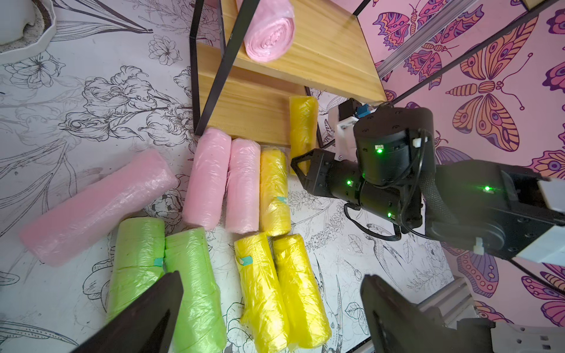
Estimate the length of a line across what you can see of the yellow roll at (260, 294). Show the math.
True span ~ 5.1 cm
Edges: (243, 299), (280, 290)
Span in pixels = sqrt((280 - 243)**2 + (299 - 290)**2) = 38 px
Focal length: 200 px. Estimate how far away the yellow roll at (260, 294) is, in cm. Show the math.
Depth = focal length * true span / span in pixels = 200 * 5.1 / 38 = 26.8 cm
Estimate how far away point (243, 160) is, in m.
0.32
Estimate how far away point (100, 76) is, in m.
0.30
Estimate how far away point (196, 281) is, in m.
0.23
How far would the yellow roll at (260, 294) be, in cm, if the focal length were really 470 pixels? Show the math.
Depth = focal length * true span / span in pixels = 470 * 5.1 / 38 = 63.1 cm
